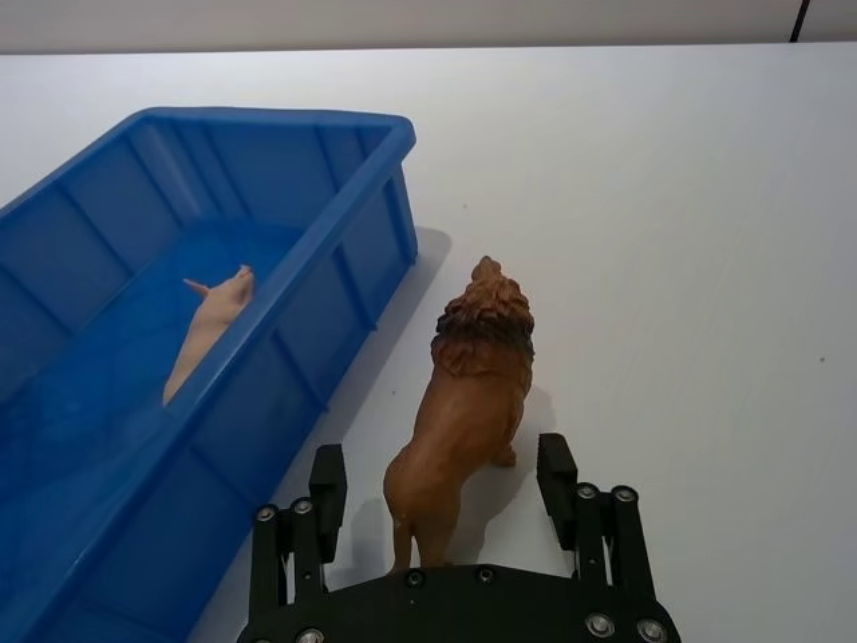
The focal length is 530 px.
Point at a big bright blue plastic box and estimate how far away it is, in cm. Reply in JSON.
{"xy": [129, 496], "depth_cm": 13.7}
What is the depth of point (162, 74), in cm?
53.7
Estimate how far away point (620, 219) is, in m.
0.282
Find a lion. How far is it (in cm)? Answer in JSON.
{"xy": [472, 409], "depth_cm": 16.1}
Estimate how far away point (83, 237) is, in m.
0.276
